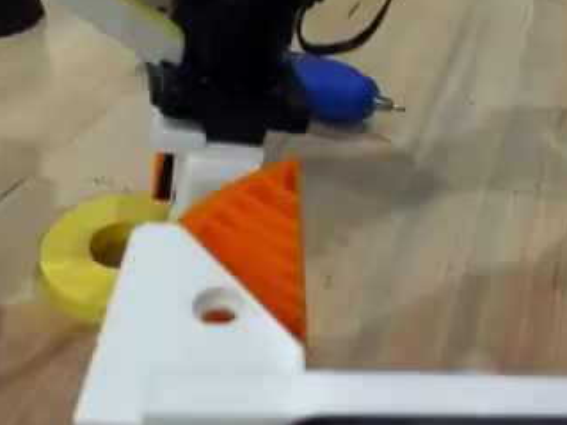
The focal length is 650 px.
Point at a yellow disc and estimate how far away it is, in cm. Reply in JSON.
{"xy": [89, 232], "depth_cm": 36.9}
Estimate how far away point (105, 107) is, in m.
0.500
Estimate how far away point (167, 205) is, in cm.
39.2
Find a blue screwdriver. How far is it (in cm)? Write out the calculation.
Location: (347, 98)
Edge pixels: (342, 123), (350, 67)
Apparent size = sqrt((350 - 342)^2 + (123 - 67)^2) = 57 px
Real size: about 4.3 cm
Distance from the camera = focal length * real size / apparent size = 650 * 4.3 / 57 = 49.0 cm
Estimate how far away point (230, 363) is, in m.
0.122
